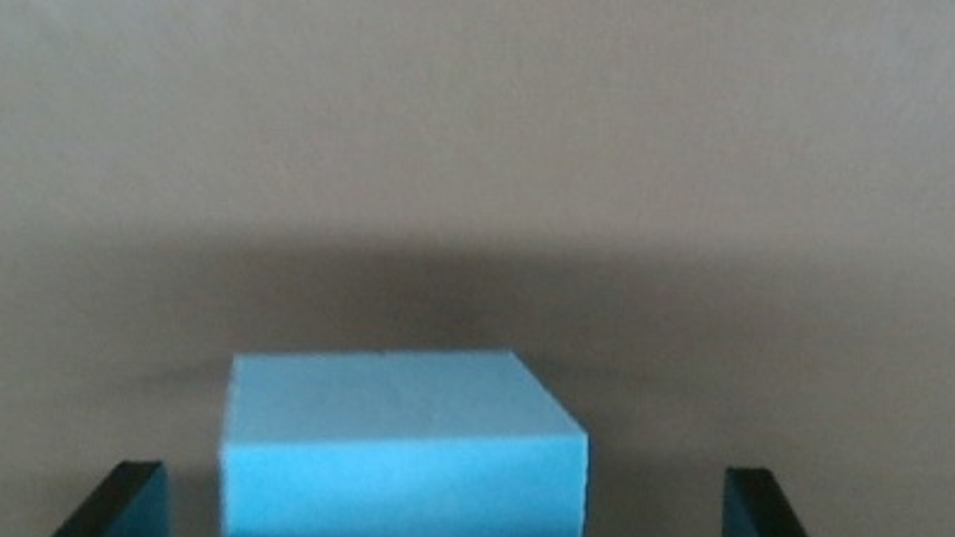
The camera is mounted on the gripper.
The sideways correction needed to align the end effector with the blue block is 0.6 centimetres left.
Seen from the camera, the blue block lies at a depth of 15.5 centimetres.
